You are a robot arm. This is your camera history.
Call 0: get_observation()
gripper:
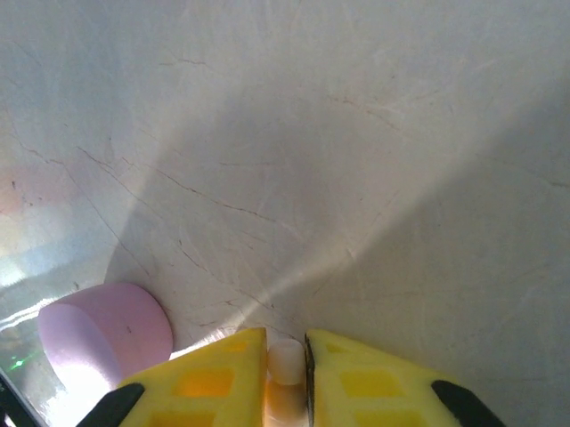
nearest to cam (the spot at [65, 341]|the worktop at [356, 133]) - the worktop at [356, 133]
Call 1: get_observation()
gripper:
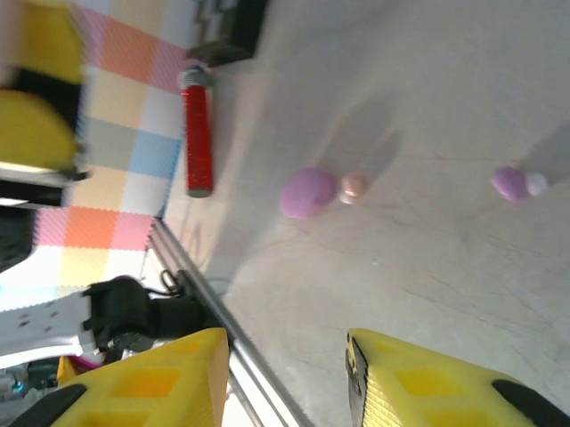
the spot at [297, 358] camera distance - 13.5 inches
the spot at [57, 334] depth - 15.2 inches
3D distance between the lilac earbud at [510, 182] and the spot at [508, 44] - 3.7 inches
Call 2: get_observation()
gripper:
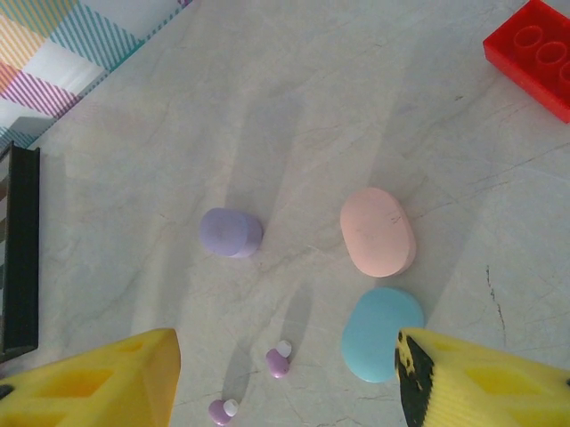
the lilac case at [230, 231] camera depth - 11.5 inches
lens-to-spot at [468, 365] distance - 2.7 inches
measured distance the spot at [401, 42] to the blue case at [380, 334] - 8.2 inches
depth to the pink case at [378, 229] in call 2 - 8.7 inches
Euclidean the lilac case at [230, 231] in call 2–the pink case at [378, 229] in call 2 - 5.0 inches
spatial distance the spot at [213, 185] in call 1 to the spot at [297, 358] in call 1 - 11.8 inches
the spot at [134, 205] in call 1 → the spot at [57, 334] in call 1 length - 15.1 inches
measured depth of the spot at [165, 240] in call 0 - 4.6 inches
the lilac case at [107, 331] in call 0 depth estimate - 4.4 inches
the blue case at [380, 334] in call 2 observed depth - 8.3 inches
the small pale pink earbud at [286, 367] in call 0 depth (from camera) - 3.4 inches
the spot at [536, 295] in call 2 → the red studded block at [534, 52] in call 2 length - 5.2 inches
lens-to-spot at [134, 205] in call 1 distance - 28.9 inches
